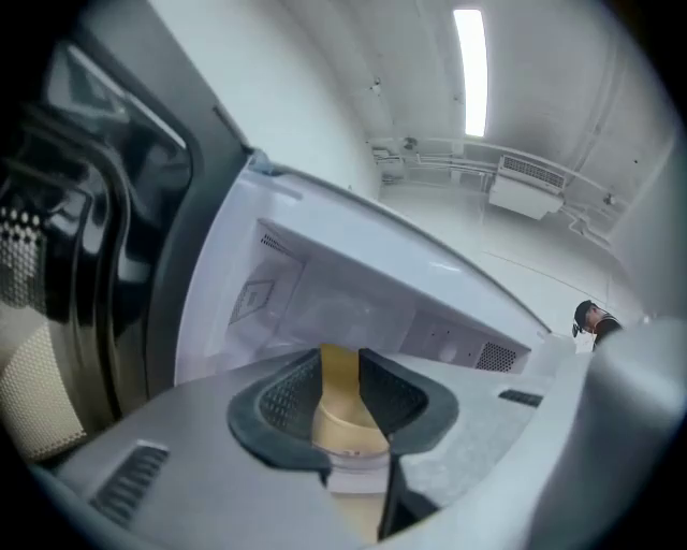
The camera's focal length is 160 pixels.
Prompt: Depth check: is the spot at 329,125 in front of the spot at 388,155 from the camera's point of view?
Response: Yes

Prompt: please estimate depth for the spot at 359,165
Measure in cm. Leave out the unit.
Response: 218

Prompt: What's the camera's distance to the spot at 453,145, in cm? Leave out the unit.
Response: 163

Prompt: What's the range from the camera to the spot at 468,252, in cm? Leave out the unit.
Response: 204

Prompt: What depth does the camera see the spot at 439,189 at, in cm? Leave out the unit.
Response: 244

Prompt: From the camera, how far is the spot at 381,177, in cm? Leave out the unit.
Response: 280

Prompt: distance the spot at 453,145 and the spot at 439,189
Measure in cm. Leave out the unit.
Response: 88

